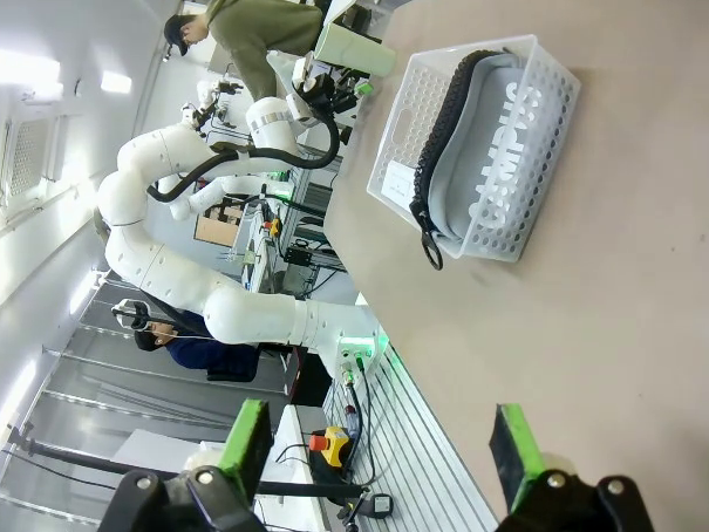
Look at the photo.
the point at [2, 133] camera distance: 2.351 metres
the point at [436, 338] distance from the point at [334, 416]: 0.657 metres
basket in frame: Y
